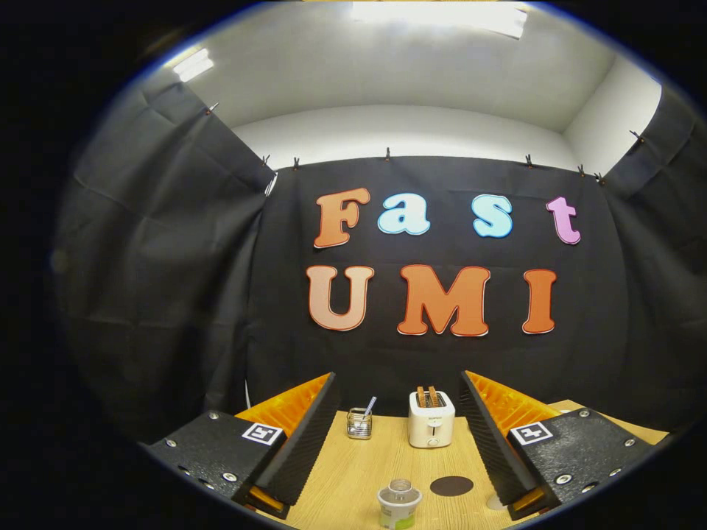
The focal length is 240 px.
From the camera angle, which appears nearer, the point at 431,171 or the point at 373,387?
the point at 373,387

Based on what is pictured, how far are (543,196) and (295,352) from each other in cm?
141.0

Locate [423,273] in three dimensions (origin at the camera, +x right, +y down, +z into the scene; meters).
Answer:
(0.251, 0.035, 0.847)

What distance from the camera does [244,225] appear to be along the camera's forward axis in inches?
41.80

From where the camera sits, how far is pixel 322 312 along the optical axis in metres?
0.917

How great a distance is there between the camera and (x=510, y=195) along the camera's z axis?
0.905m

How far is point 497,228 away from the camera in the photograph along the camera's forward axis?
850 mm

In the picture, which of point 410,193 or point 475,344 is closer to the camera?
point 475,344

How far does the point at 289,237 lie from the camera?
3.563 ft

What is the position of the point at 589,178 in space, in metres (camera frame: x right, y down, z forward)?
(1.400, -0.666, 0.843)

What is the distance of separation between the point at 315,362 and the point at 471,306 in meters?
0.641

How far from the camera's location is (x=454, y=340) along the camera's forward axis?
2.453ft

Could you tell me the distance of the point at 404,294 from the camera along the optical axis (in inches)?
33.26

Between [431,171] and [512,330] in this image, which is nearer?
[512,330]

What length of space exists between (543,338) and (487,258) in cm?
43.4

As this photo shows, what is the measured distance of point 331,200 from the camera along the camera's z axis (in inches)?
44.32

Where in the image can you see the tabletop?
(359,478)

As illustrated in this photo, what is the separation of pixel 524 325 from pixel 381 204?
0.831 metres
